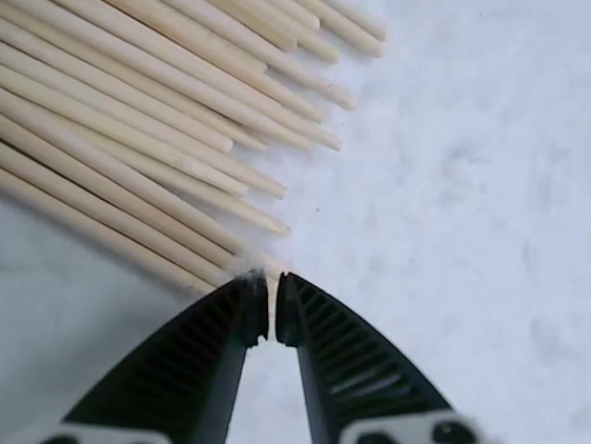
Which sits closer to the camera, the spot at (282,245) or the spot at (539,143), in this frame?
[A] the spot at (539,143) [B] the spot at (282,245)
[B]
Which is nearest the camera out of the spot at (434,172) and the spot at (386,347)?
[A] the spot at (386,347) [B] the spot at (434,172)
[A]
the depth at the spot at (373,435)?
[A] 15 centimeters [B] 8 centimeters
[B]
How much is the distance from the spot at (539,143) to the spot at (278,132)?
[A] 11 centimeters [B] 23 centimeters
[A]
